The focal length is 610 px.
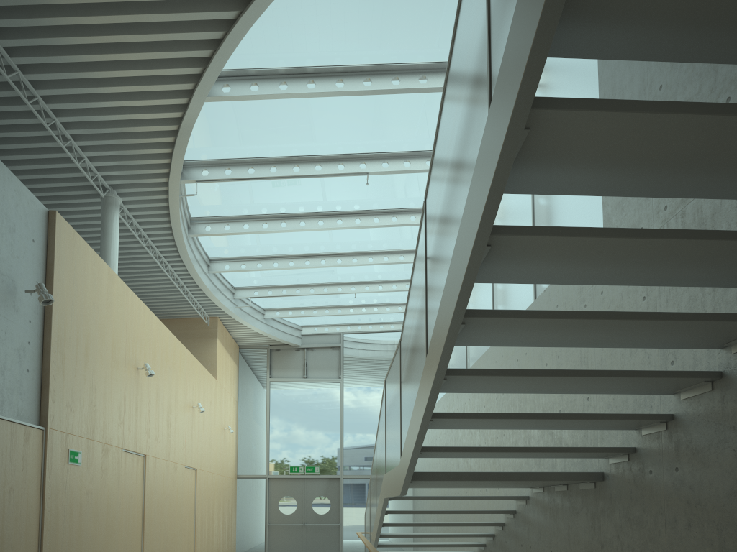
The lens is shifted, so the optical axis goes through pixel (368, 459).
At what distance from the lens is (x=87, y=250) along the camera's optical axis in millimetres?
6479

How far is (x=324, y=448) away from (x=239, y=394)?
2724 millimetres

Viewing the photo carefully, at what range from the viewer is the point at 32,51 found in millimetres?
5286

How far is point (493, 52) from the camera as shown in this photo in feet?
6.59

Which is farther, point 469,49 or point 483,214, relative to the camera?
point 469,49

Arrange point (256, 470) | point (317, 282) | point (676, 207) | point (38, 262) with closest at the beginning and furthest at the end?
1. point (676, 207)
2. point (38, 262)
3. point (317, 282)
4. point (256, 470)

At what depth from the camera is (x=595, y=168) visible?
2.09 metres

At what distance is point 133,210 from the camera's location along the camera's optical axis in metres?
8.31

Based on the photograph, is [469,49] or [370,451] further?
[370,451]

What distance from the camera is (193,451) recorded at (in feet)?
37.0

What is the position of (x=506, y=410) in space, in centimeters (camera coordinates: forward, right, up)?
(742, 167, 59)

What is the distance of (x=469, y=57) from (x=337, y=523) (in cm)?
1444

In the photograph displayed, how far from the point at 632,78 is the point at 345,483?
12.8 metres

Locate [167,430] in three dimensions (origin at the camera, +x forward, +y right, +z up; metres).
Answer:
(9.56, -3.14, 0.45)

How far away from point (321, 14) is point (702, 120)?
5175 mm

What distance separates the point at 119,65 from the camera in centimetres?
554

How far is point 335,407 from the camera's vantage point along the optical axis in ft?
54.3

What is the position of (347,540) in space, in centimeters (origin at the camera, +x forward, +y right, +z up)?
(1630, -57, -219)

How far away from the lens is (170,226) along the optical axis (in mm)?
8817

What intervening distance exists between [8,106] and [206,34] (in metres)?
2.24

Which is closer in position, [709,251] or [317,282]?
[709,251]

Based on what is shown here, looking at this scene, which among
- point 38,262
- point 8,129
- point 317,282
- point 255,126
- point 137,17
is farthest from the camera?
point 317,282

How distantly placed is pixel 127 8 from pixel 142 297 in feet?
24.5
